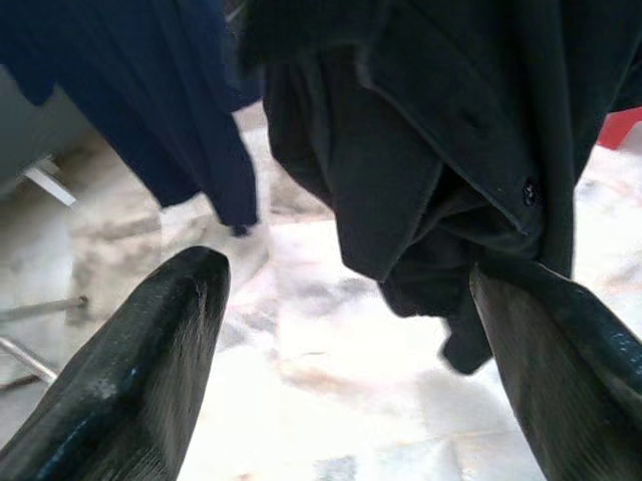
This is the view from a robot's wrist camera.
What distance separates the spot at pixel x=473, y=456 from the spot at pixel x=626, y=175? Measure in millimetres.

699

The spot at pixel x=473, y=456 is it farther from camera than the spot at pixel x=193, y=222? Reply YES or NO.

NO.

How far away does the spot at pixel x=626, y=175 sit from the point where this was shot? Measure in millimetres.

902

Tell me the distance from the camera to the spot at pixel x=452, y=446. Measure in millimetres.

701

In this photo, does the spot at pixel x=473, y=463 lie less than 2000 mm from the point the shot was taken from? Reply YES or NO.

YES.

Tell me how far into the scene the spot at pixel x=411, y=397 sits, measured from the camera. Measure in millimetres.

756

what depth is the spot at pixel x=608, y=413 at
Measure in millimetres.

56

